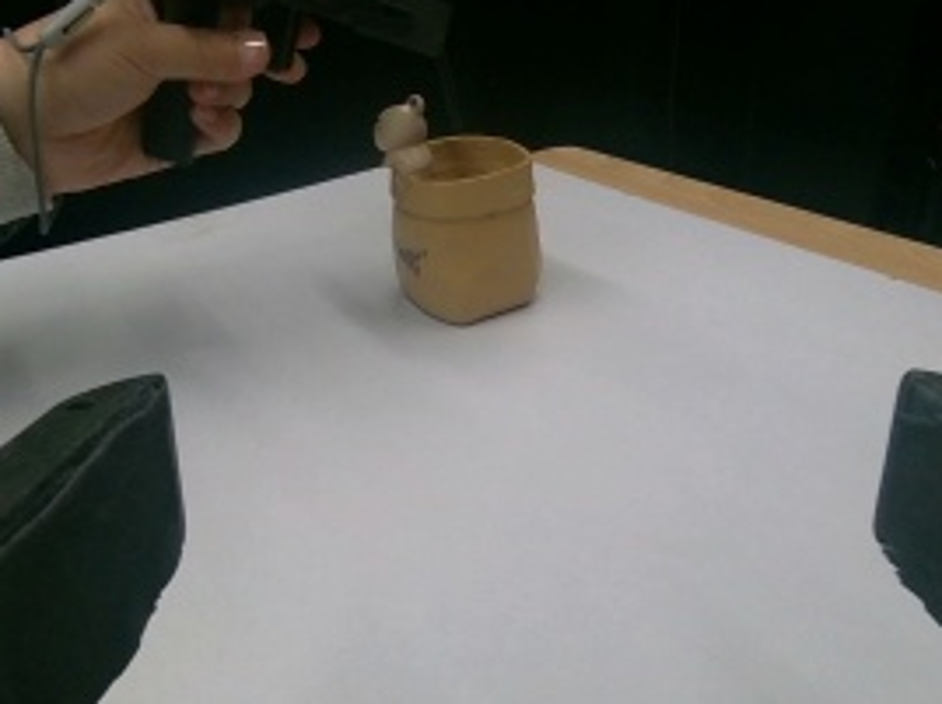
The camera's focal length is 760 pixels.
object width the tan cup	7.3 centimeters
